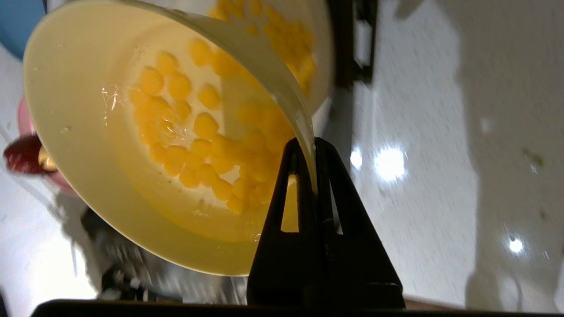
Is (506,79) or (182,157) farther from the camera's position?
(506,79)

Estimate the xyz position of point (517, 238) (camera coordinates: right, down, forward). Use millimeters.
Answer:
(285, 96, 342)

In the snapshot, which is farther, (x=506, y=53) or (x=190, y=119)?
(x=506, y=53)

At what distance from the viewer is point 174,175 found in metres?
0.190

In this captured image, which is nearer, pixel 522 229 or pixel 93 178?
pixel 93 178

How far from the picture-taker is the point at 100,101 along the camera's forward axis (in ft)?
0.549

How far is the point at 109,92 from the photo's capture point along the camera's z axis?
0.545 feet

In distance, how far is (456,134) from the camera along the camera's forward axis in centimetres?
33.0

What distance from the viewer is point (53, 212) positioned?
2.003ft

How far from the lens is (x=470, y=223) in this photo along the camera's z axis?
355 millimetres

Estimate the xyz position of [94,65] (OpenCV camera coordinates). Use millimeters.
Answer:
(-100, -50, 149)

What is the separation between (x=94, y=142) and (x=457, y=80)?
1.135 feet

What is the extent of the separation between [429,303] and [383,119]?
27.7 centimetres

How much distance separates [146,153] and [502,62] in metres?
0.345

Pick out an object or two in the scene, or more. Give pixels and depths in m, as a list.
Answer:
- pale yellow bowl (84, 145): 0.170 m

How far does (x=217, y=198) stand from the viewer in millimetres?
189

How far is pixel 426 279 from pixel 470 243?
8.2 cm

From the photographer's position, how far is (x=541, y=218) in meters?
0.324
